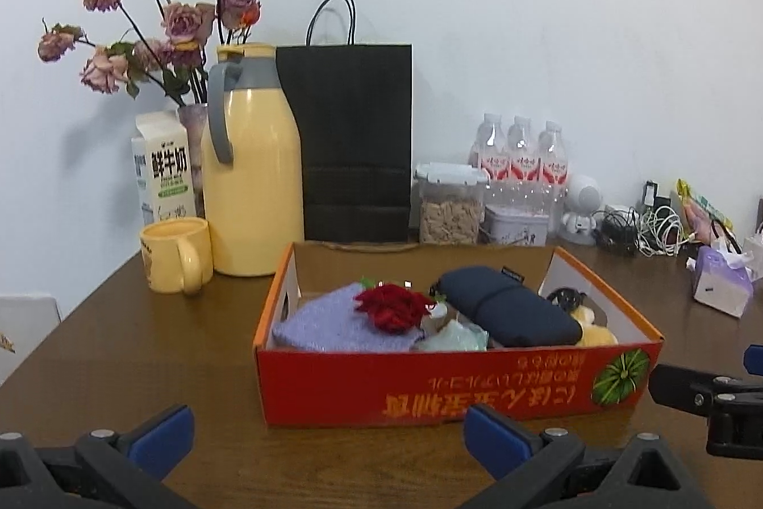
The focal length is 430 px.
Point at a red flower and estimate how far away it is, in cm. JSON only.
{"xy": [390, 307], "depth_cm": 31.5}
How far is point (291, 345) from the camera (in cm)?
31.3
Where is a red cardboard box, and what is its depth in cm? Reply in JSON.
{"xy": [453, 387], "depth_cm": 28.3}
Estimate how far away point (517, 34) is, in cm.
61.6
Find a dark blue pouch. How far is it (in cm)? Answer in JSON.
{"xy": [504, 307], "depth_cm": 31.9}
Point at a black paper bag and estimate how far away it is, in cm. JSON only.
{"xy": [353, 139], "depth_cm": 62.7}
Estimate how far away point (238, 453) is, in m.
0.286
